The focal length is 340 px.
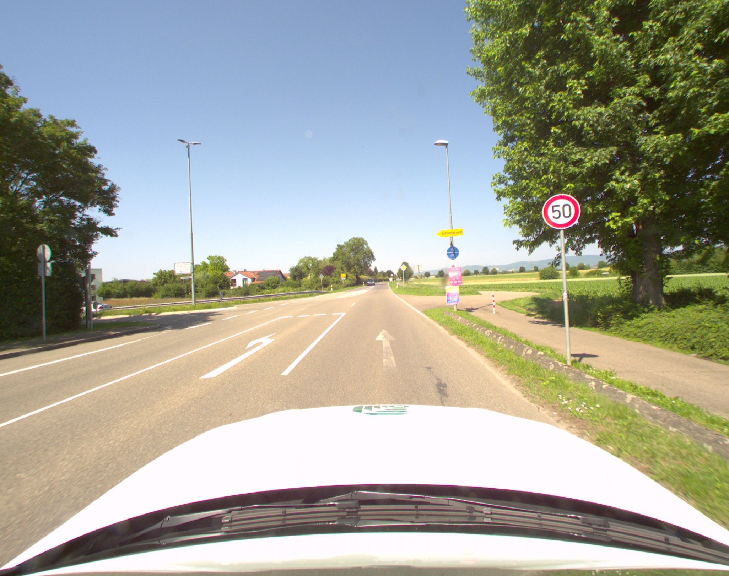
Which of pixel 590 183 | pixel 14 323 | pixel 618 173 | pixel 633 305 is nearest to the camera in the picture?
pixel 618 173

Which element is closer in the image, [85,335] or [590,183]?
[590,183]

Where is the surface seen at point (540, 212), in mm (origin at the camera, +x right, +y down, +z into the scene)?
(3152, -1340, 5997)

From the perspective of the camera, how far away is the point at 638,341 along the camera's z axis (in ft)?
29.3

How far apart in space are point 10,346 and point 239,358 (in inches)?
395

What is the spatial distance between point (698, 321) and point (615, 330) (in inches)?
104

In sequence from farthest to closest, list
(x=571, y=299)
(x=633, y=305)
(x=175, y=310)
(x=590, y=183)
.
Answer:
1. (x=175, y=310)
2. (x=571, y=299)
3. (x=633, y=305)
4. (x=590, y=183)

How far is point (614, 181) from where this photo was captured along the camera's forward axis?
8.86 m

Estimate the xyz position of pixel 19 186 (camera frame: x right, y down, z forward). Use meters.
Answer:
(-14.28, -4.19, 14.68)

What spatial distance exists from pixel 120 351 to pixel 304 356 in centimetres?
630

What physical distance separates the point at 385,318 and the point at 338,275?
64.9m

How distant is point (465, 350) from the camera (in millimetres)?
7042

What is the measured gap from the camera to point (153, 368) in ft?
22.4

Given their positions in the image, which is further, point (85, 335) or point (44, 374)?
point (85, 335)

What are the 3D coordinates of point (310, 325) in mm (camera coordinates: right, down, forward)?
(-1871, 1265, 12231)

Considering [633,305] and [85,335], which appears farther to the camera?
[85,335]

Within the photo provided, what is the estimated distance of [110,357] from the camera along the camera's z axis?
346 inches

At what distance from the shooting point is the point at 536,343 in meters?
8.12

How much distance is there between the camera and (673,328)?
8.29 metres

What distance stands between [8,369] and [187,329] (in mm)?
5994

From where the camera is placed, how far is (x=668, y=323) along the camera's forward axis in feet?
27.4

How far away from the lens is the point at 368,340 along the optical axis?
27.9 ft

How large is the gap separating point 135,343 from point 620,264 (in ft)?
51.5
